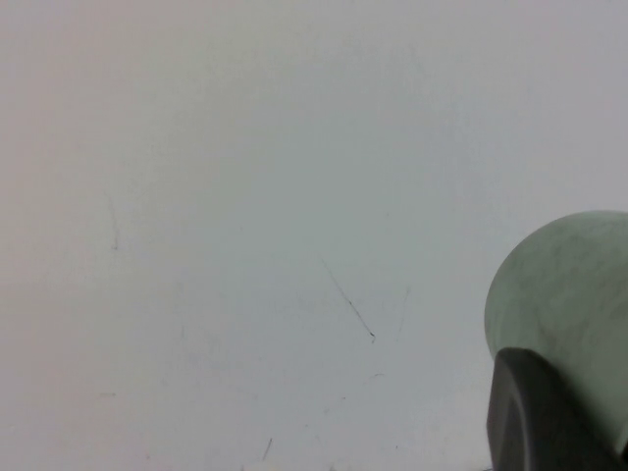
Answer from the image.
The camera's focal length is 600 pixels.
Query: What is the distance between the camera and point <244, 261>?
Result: I'd say 495 millimeters.
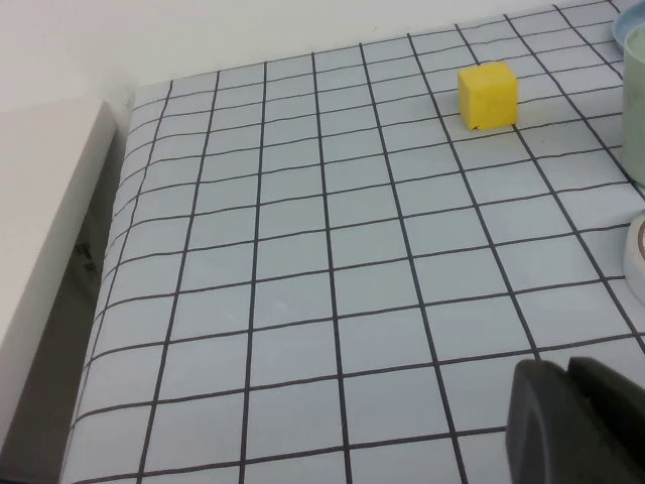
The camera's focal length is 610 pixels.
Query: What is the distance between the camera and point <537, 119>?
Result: I'd say 474 millimeters.
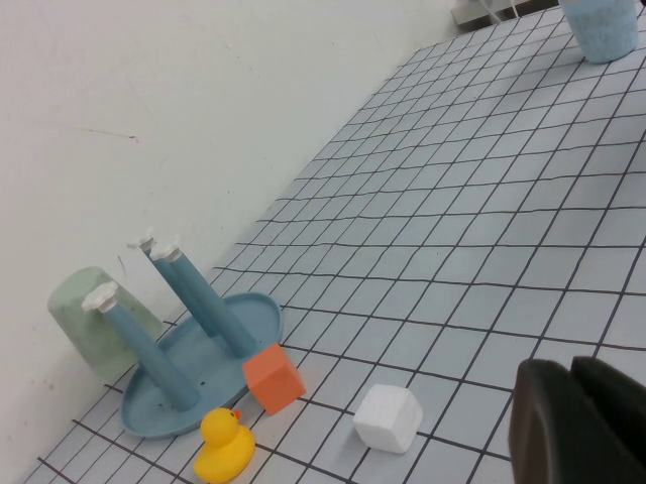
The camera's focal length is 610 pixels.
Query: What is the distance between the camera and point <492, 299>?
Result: I'd say 492 millimeters.
